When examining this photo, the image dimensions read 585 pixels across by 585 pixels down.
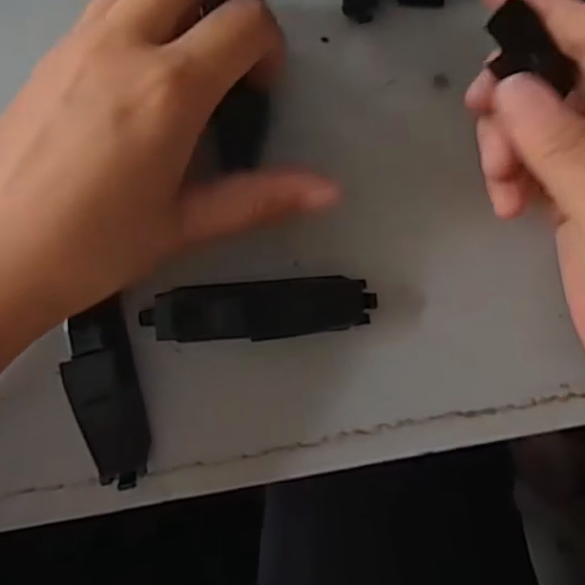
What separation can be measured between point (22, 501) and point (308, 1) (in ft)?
0.690

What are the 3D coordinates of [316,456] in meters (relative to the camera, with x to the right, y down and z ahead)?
(0.008, 0.056, 0.246)

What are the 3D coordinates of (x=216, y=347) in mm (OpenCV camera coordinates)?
(-28, 19, 241)

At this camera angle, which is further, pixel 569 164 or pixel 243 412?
pixel 243 412

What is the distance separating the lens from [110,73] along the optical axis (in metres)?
0.170

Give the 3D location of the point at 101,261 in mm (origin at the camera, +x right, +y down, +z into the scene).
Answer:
(-56, -10, 187)

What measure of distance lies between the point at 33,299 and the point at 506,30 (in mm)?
166

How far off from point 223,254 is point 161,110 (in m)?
0.075

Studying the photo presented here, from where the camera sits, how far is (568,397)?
0.829ft

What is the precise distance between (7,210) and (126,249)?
0.035m

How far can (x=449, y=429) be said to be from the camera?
0.250 m

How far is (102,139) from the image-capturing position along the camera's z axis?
0.171m

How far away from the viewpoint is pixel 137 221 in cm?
18.8

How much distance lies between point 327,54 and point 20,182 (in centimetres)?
12.7

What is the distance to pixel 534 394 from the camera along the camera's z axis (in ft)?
0.826

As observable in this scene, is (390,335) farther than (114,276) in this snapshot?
Yes

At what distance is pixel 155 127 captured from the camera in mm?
173

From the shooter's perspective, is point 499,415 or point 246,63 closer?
point 246,63

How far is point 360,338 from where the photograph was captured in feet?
0.800

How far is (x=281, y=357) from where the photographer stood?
0.243 metres
